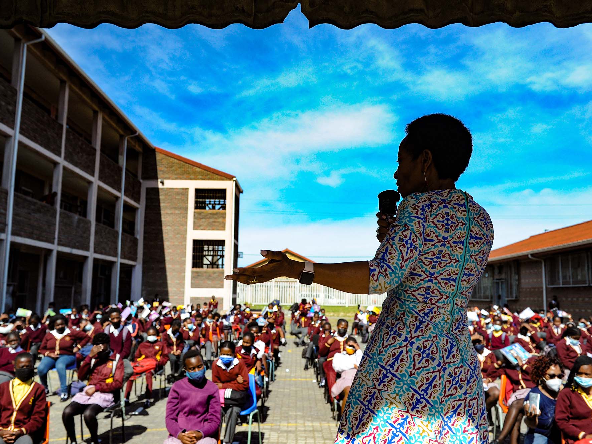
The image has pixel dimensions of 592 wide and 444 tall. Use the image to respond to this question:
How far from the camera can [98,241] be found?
2436cm

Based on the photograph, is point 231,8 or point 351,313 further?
point 351,313

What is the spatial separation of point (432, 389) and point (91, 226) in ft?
78.0

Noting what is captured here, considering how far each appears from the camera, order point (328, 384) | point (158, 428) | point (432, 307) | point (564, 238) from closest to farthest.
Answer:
point (432, 307), point (158, 428), point (328, 384), point (564, 238)

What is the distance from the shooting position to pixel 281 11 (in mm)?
2366

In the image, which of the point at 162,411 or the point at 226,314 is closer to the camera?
the point at 162,411

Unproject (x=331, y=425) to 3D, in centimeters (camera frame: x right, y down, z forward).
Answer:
(61, 354, 892)

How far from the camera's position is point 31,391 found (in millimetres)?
5858

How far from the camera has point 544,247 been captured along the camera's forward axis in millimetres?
27372

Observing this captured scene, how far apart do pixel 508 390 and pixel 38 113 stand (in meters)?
17.4

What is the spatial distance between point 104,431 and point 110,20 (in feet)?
24.3

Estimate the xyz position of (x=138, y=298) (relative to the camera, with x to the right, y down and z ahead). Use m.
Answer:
(-9.69, 4.67, 31.17)

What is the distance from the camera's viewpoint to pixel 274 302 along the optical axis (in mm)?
26293

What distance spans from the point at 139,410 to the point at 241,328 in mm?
8721

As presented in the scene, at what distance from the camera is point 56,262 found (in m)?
24.0

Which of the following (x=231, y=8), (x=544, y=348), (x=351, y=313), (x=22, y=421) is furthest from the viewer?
(x=351, y=313)

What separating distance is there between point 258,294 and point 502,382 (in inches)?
1274

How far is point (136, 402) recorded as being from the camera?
10.5 metres

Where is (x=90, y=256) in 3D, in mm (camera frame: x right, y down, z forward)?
(-9365, 1570, 23114)

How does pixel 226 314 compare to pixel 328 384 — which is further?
pixel 226 314

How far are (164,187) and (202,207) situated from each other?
2.71 m

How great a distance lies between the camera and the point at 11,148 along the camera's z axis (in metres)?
16.2

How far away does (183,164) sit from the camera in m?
32.4
